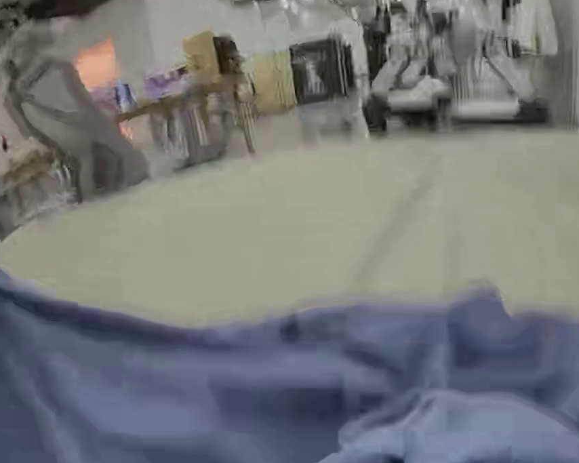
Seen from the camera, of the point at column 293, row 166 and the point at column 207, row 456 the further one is the point at column 293, row 166.
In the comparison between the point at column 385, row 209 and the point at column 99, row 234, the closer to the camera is the point at column 385, row 209.
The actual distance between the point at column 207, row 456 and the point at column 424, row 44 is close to 3.703 m.
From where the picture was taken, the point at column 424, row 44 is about 3.172 m away.
